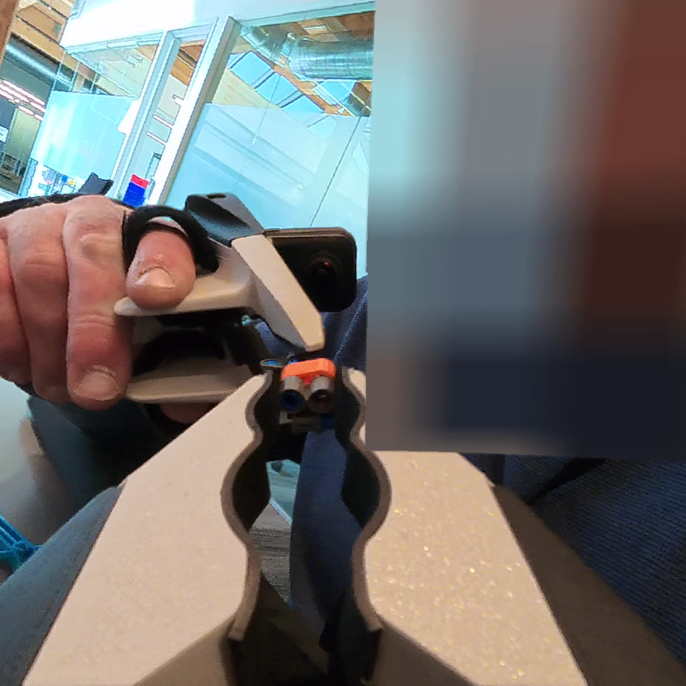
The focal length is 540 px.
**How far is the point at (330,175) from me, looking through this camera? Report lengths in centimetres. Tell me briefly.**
Maybe 419.4 centimetres.

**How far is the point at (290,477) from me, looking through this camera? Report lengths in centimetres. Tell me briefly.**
Maybe 100.6 centimetres.

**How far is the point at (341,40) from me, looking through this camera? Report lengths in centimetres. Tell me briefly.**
Maybe 413.3 centimetres.

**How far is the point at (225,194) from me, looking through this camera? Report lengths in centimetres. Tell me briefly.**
Maybe 23.0 centimetres.

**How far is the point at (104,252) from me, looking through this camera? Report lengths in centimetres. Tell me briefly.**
Maybe 19.3 centimetres.

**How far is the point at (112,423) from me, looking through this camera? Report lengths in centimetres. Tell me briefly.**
Maybe 36.1 centimetres.

